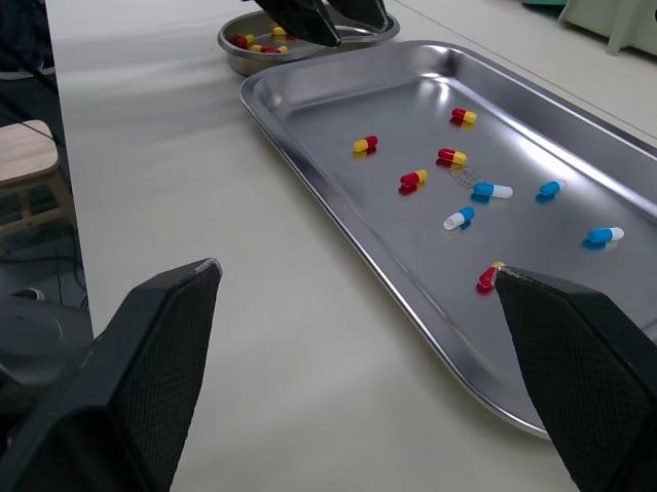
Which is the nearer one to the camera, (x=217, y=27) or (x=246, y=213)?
(x=246, y=213)

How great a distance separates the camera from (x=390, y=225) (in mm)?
230

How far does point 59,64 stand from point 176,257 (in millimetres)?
293

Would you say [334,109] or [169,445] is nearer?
[169,445]

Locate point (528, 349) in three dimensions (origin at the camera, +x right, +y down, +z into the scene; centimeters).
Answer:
(4.3, 2.2, 8.6)

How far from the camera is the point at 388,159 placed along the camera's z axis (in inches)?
10.79

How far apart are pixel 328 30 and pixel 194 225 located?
0.129 m

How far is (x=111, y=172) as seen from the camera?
26.4 centimetres

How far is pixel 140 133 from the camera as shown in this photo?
296 mm

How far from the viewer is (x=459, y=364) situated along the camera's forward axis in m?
0.148

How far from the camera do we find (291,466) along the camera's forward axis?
0.143 meters

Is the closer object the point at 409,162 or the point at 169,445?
the point at 169,445

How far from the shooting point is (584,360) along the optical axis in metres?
0.068

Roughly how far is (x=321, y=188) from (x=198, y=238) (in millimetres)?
73

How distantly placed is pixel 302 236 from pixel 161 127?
158 mm

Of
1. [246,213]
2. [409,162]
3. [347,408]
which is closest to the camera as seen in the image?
[347,408]

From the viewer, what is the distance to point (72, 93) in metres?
0.336

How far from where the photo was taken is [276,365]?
171mm

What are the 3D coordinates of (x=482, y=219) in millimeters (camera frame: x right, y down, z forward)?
(91, -16, 236)

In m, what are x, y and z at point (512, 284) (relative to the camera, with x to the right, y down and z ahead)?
(0.042, 0.009, 0.091)

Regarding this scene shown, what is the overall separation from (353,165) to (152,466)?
0.228m

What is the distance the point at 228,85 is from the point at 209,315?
298 millimetres

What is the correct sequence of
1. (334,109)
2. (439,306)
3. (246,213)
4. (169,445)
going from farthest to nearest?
(334,109) → (246,213) → (439,306) → (169,445)
